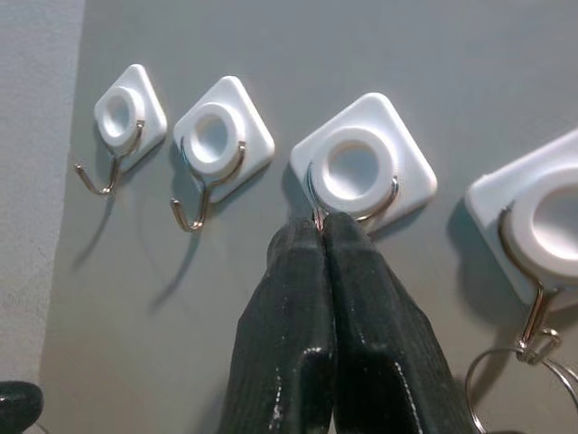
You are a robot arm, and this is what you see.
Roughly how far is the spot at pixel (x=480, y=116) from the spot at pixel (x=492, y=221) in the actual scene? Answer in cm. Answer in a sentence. A straight line from the spot at pixel (x=480, y=116) to the spot at pixel (x=492, y=221) would be 3.1 cm long.
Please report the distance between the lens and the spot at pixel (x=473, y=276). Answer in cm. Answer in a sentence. The range from the camera to the spot at pixel (x=473, y=276) is 10.7 cm.
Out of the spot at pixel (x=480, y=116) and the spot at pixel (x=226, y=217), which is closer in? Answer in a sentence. Between the spot at pixel (x=480, y=116) and the spot at pixel (x=226, y=217), the one closer to the camera is the spot at pixel (x=480, y=116).
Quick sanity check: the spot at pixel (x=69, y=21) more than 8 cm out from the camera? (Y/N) Y
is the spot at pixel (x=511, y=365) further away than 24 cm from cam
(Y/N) N
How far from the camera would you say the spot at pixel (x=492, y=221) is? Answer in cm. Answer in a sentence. The picture puts the spot at pixel (x=492, y=221) at a depth of 10.2 cm.
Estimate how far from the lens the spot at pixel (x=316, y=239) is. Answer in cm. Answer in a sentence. The camera sees the spot at pixel (x=316, y=239) at a depth of 8.3 cm.
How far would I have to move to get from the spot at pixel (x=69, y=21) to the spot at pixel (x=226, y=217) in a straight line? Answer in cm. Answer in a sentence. The distance of the spot at pixel (x=69, y=21) from the spot at pixel (x=226, y=217) is about 15.1 cm.
